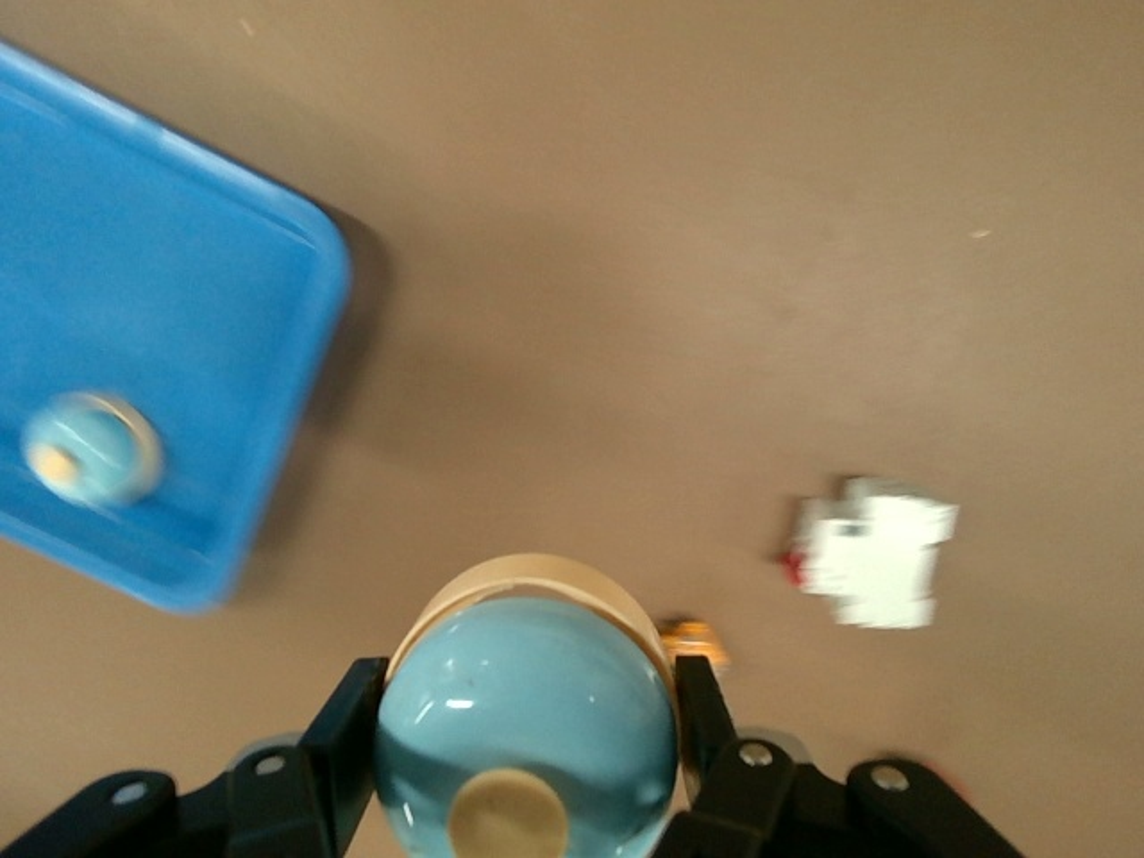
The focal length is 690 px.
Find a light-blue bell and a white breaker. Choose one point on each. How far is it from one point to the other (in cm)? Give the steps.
Light-blue bell: pixel (535, 751), depth ≈ 11.7 cm
White breaker: pixel (869, 558), depth ≈ 37.7 cm
Difference across the image ≈ 16.8 cm
Depth difference = 37.7 − 11.7 = 26.0 cm
Straight-line distance = √(difference across the image² + depth difference²) = √(16.8² + 26.0²) = 31.0 cm
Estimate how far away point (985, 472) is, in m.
0.396
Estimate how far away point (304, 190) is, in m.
0.382
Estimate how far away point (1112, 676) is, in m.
0.421
